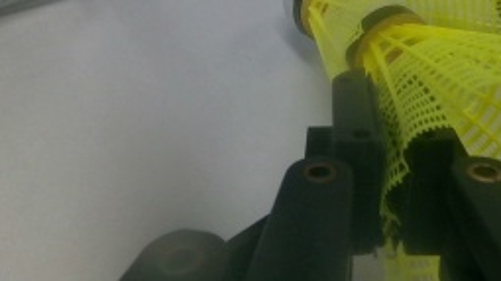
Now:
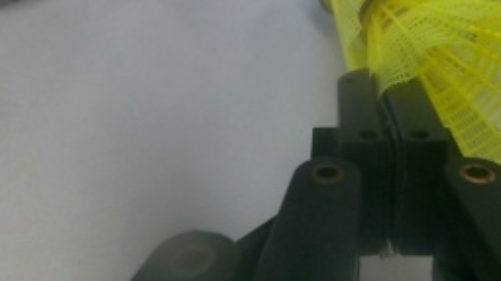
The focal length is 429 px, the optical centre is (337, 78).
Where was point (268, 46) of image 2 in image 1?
[234, 75]
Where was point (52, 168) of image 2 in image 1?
out of view
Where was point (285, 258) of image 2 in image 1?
on the gripper
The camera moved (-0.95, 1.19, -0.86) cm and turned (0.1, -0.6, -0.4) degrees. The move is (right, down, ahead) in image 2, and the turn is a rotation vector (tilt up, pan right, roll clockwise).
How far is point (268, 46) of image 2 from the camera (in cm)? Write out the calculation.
Same point in image 1: (234, 75)
Lens distortion: small
With the camera's turn undone = (234, 75) rotated by (-0.1, 0.6, 0.4) degrees = (239, 75)
Disparity in x = 239 − 268 = -29 px
Pixels from centre = 239 − 337 = -98 px
Depth = (focal length × move right − pixels from centre × move ahead) / disparity = (429 × (-0.95) − (-98) × (-0.86)) / (-29) = (-407.55 − 84.28) / (-29) = -491.83 / (-29) = 17.0 cm
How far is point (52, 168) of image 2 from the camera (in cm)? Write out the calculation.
Same point in image 1: out of view, so can't triangulate
Depth by eye ≈ 14.6 cm
